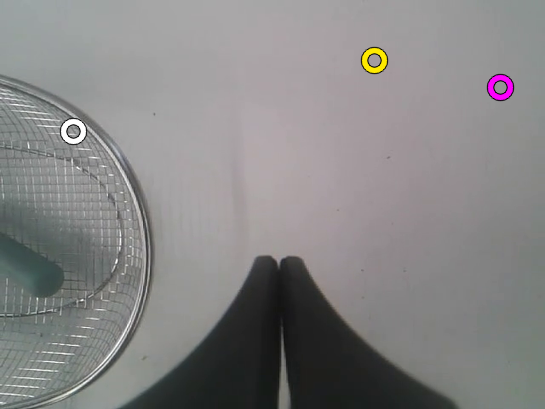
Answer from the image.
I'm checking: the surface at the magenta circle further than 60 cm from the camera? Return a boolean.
False
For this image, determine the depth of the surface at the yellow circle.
Around 27.2 cm
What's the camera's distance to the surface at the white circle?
Around 29.3 cm
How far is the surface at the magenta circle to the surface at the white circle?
Around 28.2 cm
